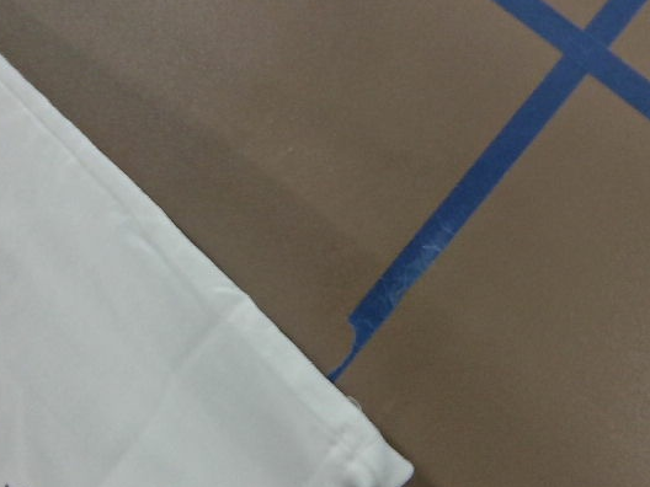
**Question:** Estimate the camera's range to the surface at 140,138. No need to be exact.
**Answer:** 20 cm.

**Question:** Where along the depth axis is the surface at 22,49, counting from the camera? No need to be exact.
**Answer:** 20 cm.

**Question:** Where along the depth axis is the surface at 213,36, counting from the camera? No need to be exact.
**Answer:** 20 cm.

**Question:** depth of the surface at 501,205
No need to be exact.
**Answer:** 19 cm.

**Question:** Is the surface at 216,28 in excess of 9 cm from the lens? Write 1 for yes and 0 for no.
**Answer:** 1

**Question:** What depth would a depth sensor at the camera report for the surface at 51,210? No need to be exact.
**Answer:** 20 cm.

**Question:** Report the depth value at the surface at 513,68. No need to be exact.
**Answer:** 19 cm.

